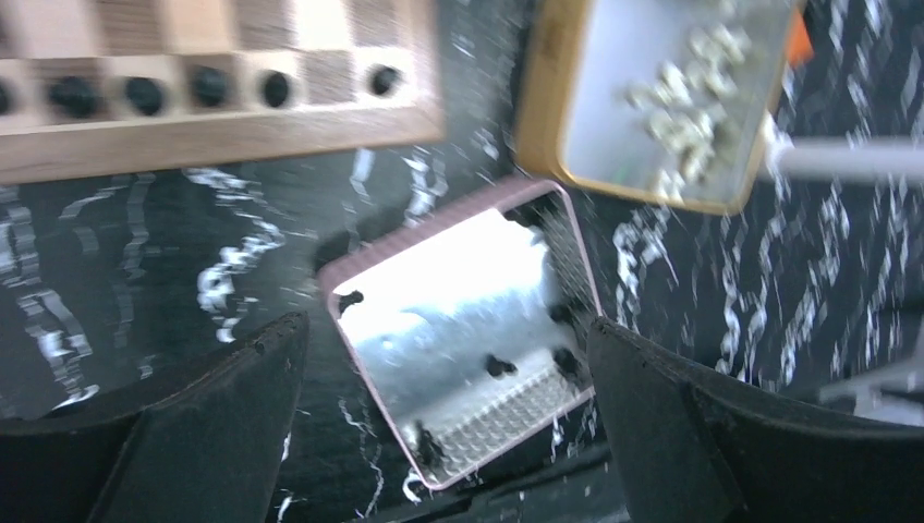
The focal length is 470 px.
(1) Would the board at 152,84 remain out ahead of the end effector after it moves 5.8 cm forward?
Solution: yep
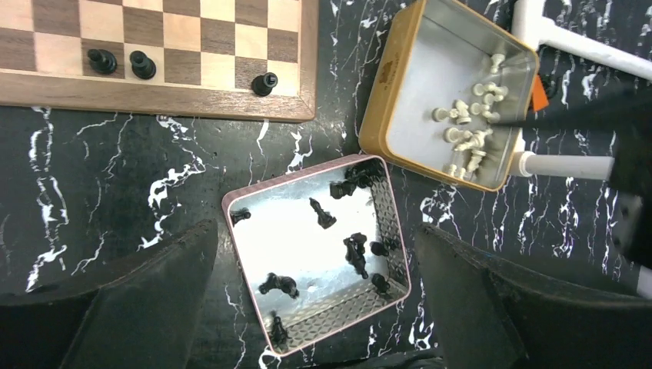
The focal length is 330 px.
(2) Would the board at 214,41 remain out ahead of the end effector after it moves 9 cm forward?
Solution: yep
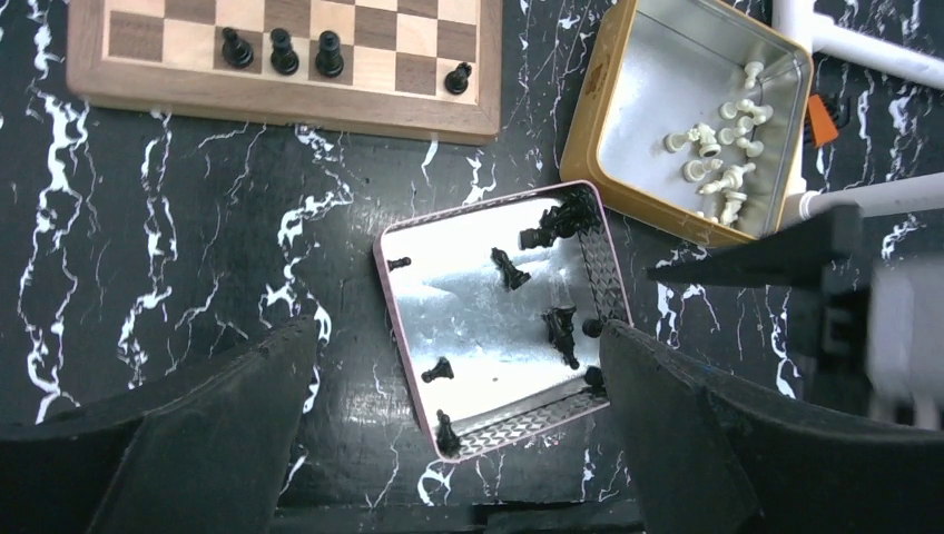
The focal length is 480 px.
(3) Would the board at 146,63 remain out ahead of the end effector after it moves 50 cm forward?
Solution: nope
